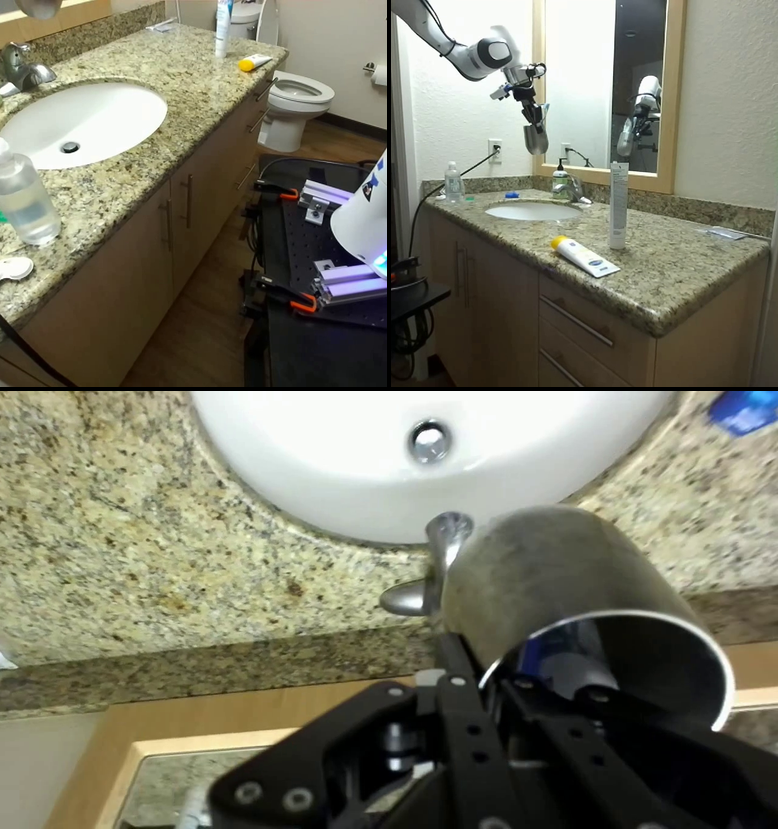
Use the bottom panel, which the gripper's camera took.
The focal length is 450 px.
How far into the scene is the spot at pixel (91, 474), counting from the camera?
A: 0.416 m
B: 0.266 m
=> A
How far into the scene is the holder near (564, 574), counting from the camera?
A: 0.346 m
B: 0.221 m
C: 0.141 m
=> C
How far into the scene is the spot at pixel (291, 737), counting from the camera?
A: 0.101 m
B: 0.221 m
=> A
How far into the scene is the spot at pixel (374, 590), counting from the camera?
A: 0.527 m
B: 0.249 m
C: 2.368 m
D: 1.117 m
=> A
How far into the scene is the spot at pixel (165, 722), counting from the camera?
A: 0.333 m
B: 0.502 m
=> B
